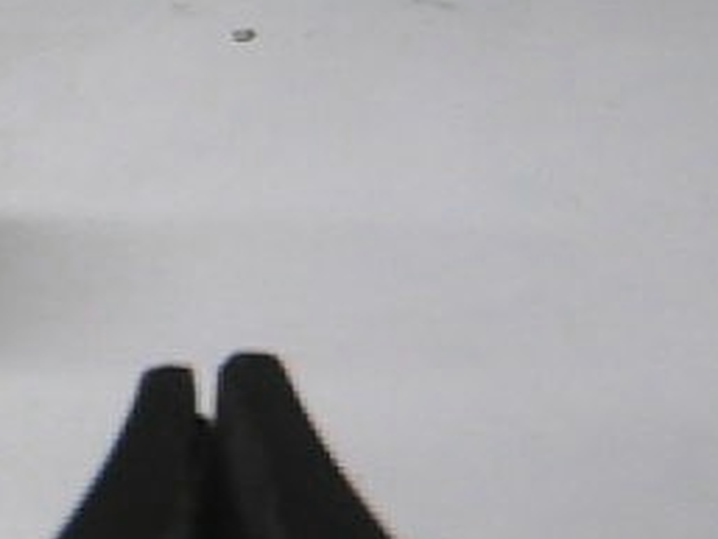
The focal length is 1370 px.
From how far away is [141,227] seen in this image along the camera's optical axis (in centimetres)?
40.5

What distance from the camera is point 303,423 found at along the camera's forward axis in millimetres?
100

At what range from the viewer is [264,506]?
0.297ft

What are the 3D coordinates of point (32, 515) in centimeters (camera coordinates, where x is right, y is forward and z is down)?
(-7.5, 32.0, 5.6)

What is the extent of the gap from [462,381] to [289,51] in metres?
0.17

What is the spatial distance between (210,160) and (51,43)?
96 mm

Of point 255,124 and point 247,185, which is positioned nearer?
point 247,185

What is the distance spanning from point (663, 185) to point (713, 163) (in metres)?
0.02

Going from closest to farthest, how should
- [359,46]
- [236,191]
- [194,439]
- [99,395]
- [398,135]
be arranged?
[194,439], [99,395], [236,191], [398,135], [359,46]

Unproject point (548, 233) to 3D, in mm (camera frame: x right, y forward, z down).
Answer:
(55, 414, -11)

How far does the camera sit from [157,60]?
48.3cm

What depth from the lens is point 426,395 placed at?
358mm

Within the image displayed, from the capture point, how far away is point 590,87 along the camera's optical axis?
0.48 meters

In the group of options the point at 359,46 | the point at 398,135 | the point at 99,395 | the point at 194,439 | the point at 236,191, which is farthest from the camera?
the point at 359,46

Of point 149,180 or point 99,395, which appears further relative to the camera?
point 149,180

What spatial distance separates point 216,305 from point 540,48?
0.18m

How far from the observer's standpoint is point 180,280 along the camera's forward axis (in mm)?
388

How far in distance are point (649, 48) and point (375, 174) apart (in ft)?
0.43

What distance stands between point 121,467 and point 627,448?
267 mm

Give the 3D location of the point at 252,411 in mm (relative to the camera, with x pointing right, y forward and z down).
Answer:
(-8, 104, 11)

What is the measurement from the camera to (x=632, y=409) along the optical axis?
0.36m

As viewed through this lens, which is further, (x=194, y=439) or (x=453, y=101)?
(x=453, y=101)

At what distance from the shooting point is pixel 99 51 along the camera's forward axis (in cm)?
48.6
